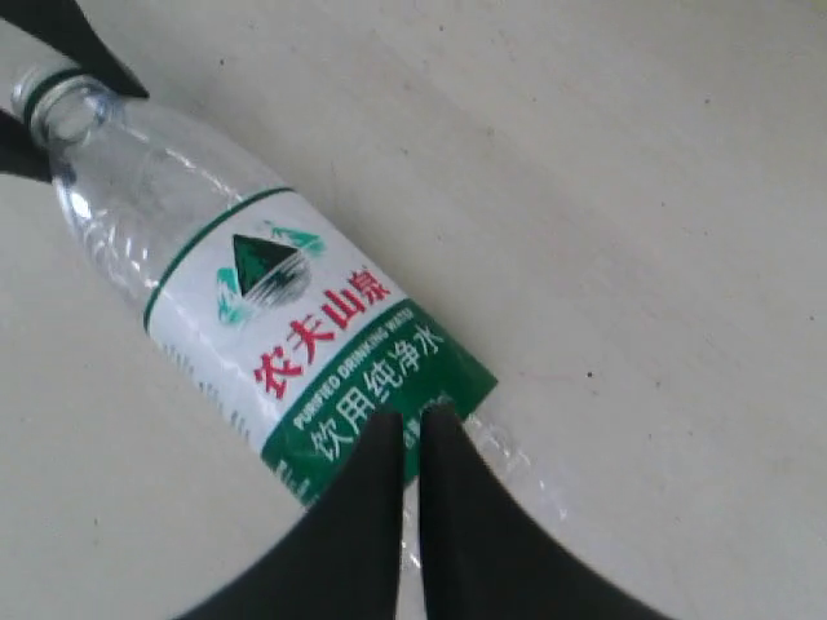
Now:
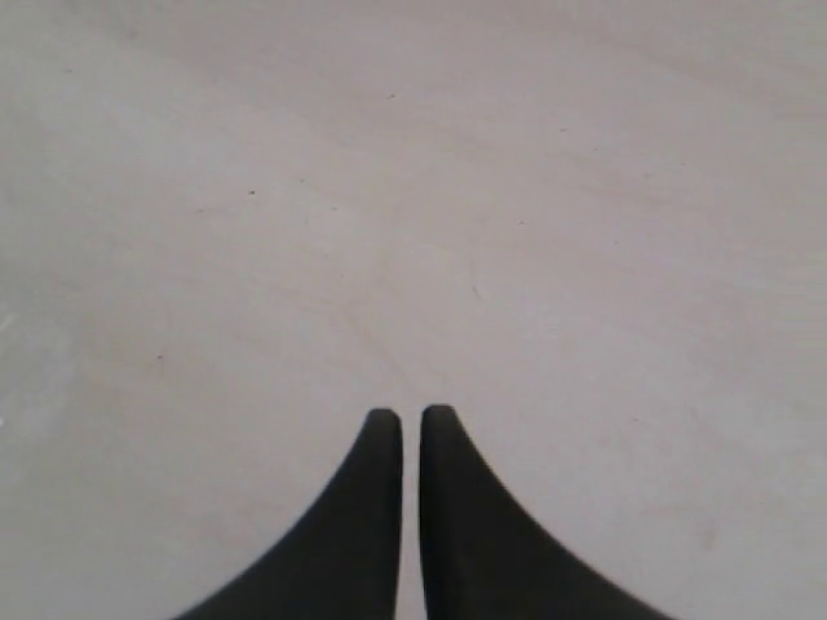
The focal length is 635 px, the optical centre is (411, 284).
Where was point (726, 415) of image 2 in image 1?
out of view
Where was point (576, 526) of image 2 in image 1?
out of view
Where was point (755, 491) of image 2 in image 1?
out of view
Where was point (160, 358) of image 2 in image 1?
hidden
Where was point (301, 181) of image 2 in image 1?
[661, 380]
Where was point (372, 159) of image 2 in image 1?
[763, 384]
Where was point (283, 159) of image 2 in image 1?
[645, 345]
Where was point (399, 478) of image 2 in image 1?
on the gripper
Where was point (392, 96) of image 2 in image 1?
[816, 312]
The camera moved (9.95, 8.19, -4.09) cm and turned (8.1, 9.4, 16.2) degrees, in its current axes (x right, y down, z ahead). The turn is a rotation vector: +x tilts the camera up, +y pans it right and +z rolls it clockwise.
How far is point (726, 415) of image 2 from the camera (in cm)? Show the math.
Match in image 1: out of view, so can't triangulate
Depth by eye ≈ 22.7 cm
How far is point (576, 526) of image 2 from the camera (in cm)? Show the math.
Match in image 1: out of view, so can't triangulate
Depth by eye ≈ 22.6 cm
